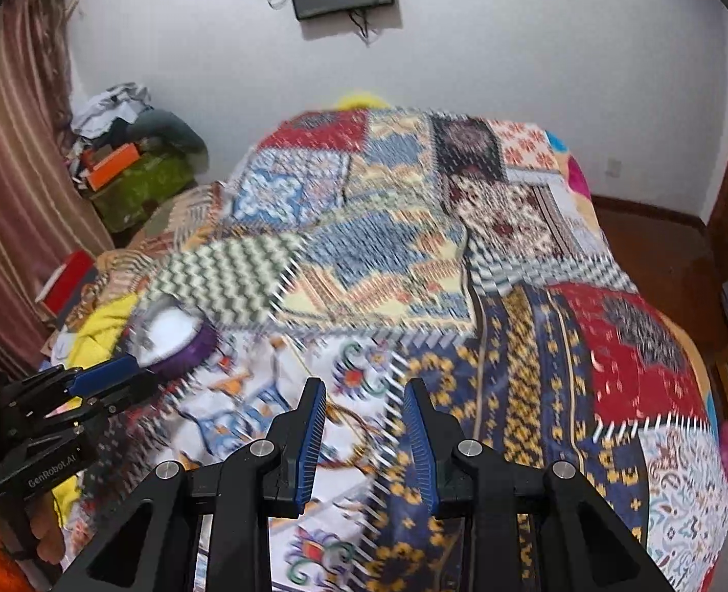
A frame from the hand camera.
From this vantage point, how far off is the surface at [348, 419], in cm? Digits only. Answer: 22.4
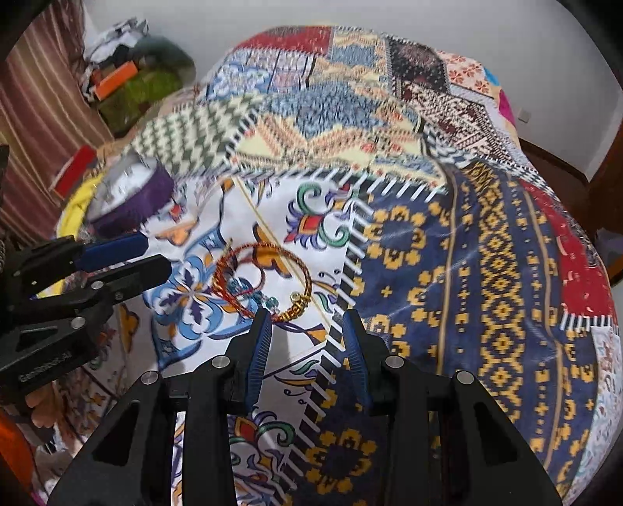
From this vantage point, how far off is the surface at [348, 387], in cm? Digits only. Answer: 11.8
